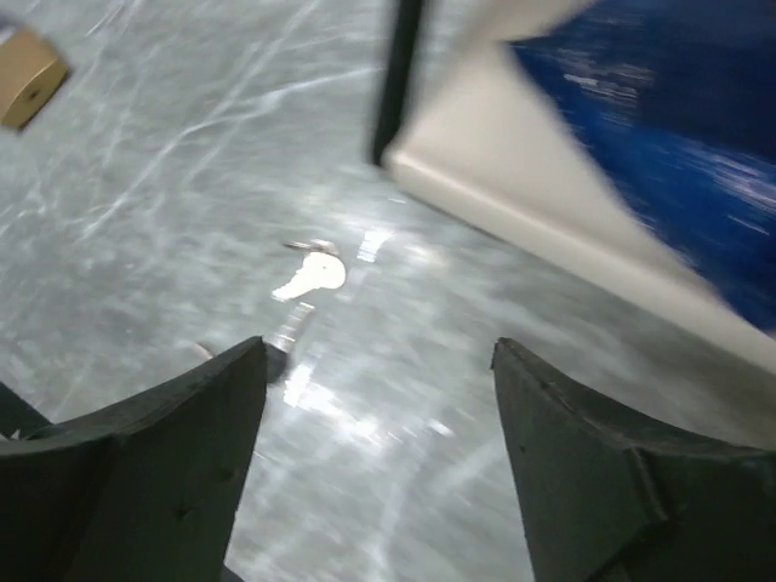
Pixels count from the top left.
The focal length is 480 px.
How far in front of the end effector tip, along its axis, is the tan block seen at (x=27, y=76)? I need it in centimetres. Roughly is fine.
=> Close to 26 cm.
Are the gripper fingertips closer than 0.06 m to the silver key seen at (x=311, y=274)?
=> No
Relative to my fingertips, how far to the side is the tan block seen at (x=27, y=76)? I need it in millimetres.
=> 270 mm left or so.
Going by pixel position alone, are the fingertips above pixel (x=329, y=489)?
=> Yes.
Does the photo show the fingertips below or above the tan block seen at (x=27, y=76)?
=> The fingertips appear below the tan block seen at (x=27, y=76) in the photo.
